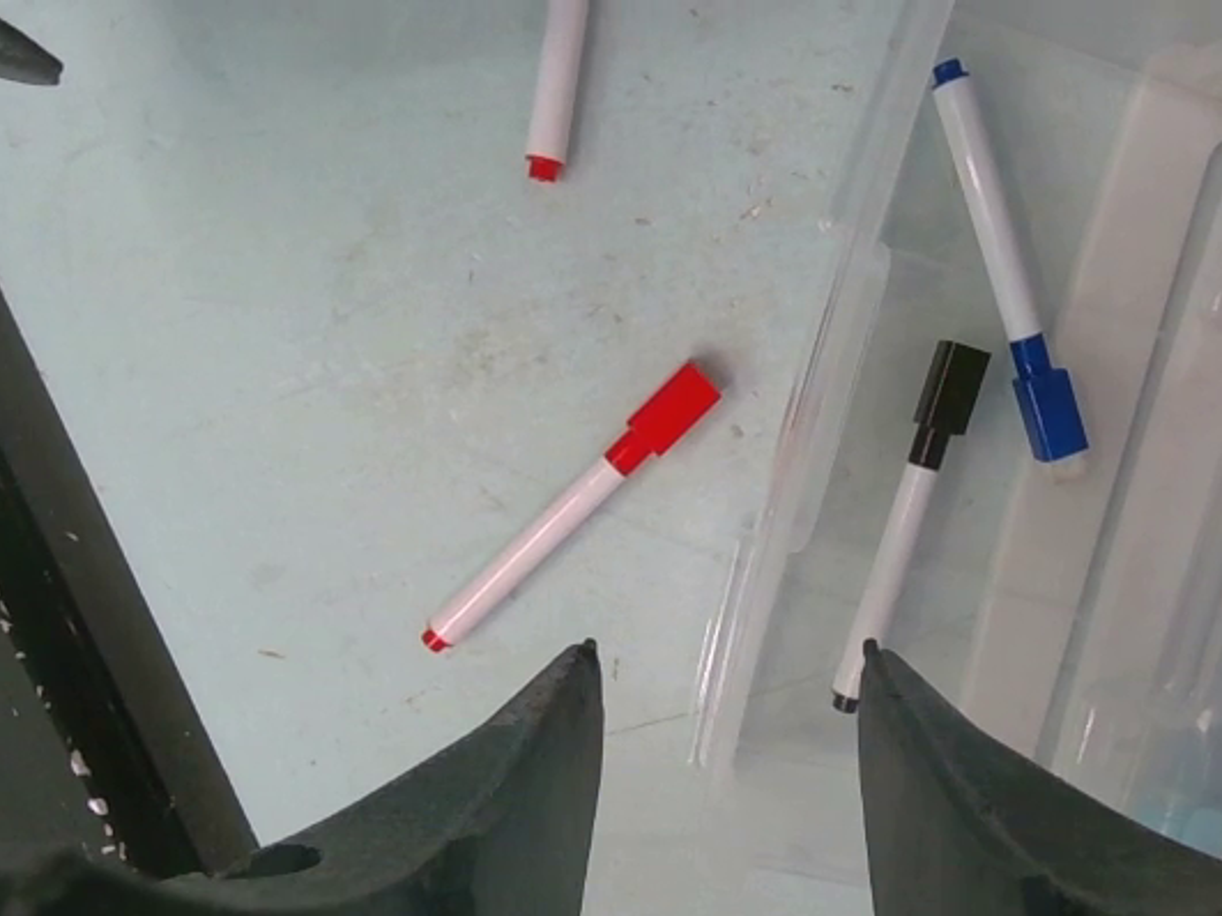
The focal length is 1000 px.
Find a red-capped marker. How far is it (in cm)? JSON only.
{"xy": [668, 415], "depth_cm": 26.2}
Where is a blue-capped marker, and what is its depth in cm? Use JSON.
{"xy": [1045, 397], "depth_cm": 26.2}
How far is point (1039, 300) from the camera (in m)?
0.28
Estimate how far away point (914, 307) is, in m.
0.27
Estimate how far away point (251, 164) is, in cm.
24.6
